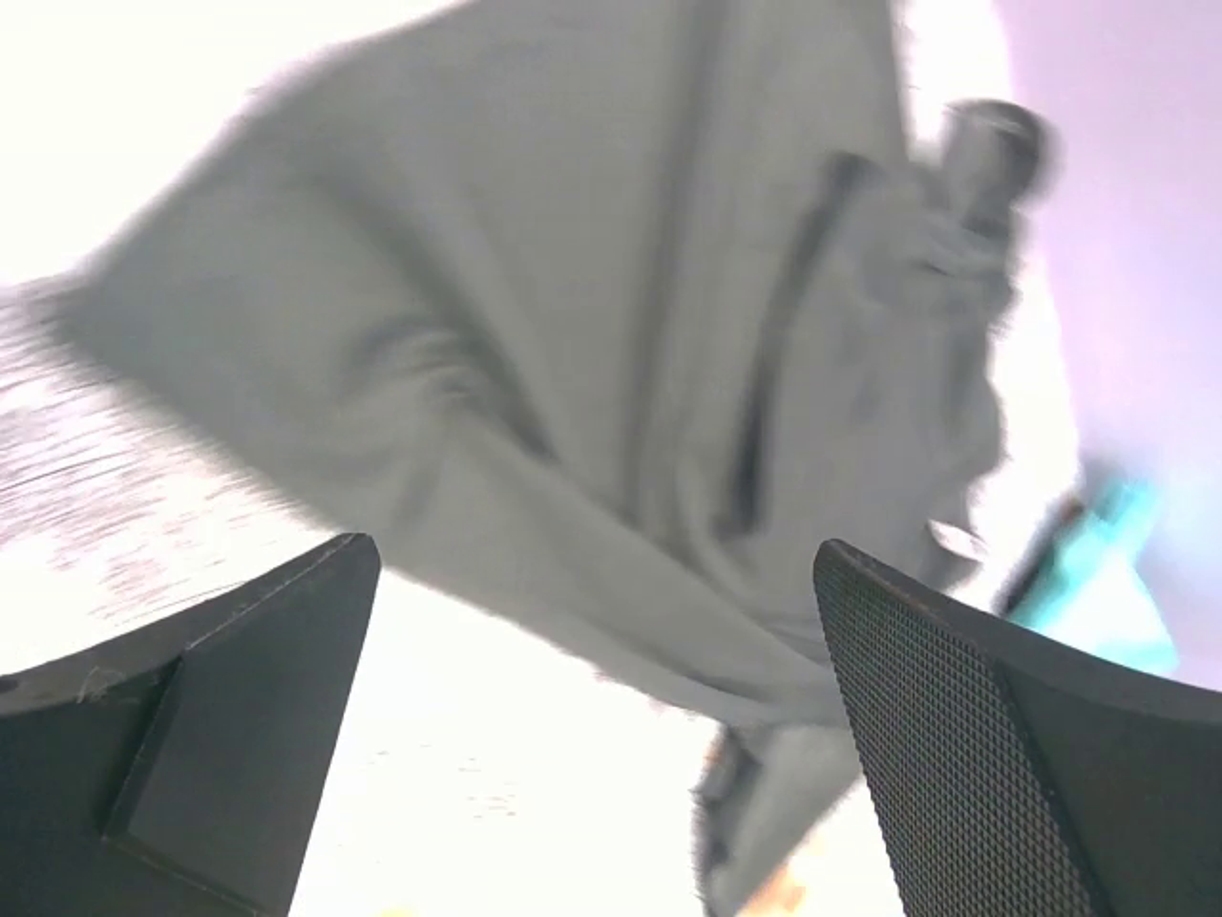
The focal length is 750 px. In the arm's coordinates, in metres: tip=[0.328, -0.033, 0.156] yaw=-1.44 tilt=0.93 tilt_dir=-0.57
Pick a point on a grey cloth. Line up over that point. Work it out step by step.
Grey cloth: pixel (573, 344)
Where the gripper would land: (324, 450)
Gap right in the image ≈ 0.105 m
Gap up in the image ≈ 0.032 m
Image right, in the arm's axes = (cos(yaw), sin(yaw)) = (cos(-1.44), sin(-1.44)) = (0.130, -0.991)
Image up, in the arm's axes = (-sin(yaw), cos(yaw)) = (0.991, 0.130)
Move = gap right × image right + gap up × image up = 0.105 × (0.130, -0.991) + 0.032 × (0.991, 0.130) = (0.045, -0.100) m
Target = tip + move = (0.328, -0.033) + (0.045, -0.100) = (0.373, -0.133) m
Distance to move = √(0.045² + (-0.100)²) = 0.110 m
Lined up already (within 0.02 m)? 0.110 ≥ 0.02, so no
